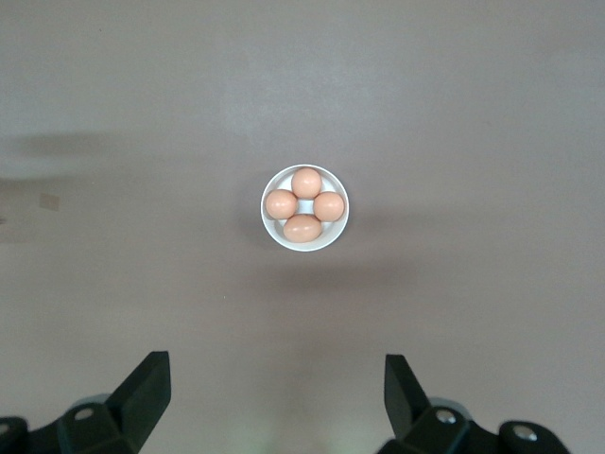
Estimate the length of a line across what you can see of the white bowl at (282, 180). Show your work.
True span ≈ 11.9 cm
Edges: (261, 208), (348, 208)
Apparent span = 348 - 261 = 87 px
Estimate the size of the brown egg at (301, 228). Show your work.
True span ≈ 5.1 cm
Edges: (284, 228), (320, 228)
Apparent span = 320 - 284 = 36 px
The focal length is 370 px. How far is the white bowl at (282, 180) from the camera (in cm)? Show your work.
Distance = focal length · true span / apparent span = 370 · 11.9 / 87 = 50.6 cm
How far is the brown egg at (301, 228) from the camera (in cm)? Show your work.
Distance = focal length · true span / apparent span = 370 · 5.1 / 36 = 52.4 cm
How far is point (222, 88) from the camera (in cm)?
51.1
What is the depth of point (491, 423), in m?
0.607
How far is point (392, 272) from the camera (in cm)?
56.0
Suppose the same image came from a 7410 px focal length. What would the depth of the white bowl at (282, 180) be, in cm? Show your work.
Distance = focal length · true span / apparent span = 7410 · 11.9 / 87 = 1013.6 cm
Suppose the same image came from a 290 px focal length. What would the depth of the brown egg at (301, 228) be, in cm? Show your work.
Distance = focal length · true span / apparent span = 290 · 5.1 / 36 = 41.1 cm
